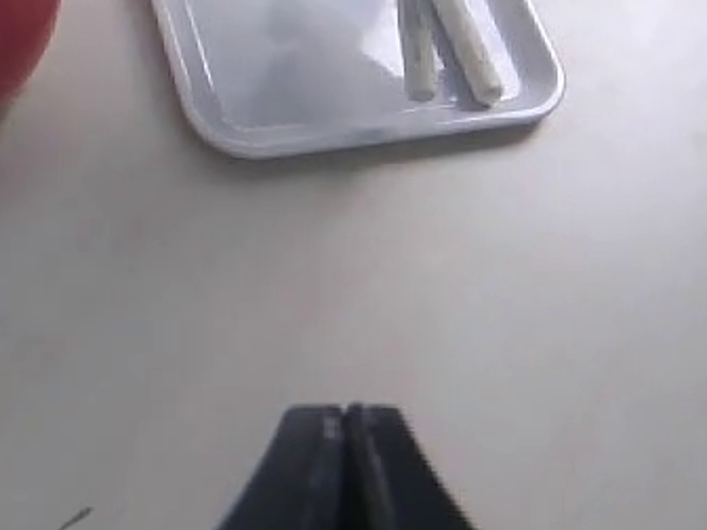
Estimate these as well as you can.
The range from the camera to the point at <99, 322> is 40.7 cm.
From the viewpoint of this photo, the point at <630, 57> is 54.7 cm away.
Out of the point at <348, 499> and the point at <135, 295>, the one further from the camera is the point at <135, 295>.
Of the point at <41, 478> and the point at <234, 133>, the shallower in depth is the point at <41, 478>.
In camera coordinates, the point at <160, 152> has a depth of 44.8 cm.
